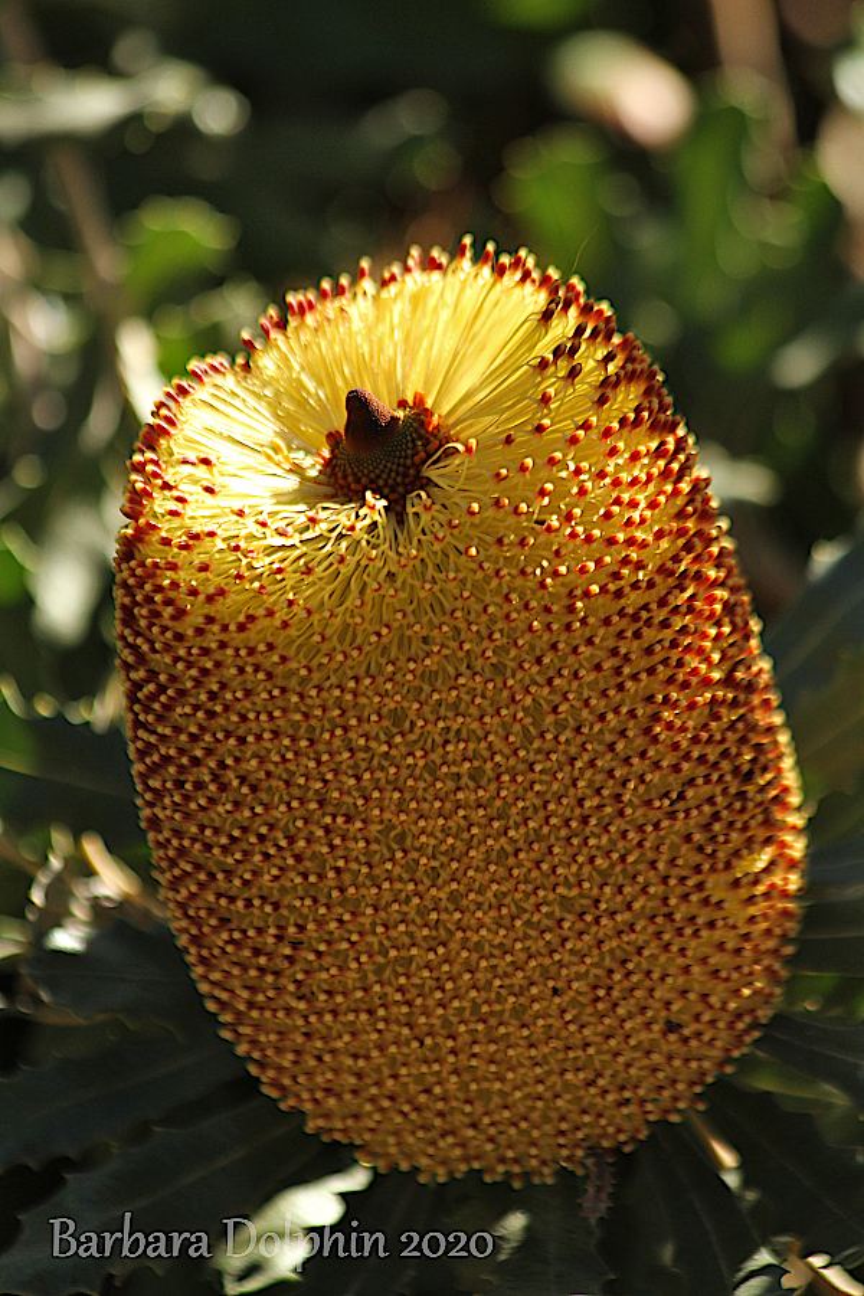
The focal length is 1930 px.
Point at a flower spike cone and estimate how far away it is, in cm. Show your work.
Pixel: (455, 722)
Opposite edges: (362, 268), (549, 1175)
Size in pixels = √((549 - 362)² + (1175 - 268)²) = 926 px
Physical size ≈ 11.5 cm
Distance from the camera = focal length · physical size / size in pixels = 1930 · 11.5 / 926 = 24.0 cm
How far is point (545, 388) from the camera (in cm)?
23.5
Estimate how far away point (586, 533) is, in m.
0.233
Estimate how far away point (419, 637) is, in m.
0.229
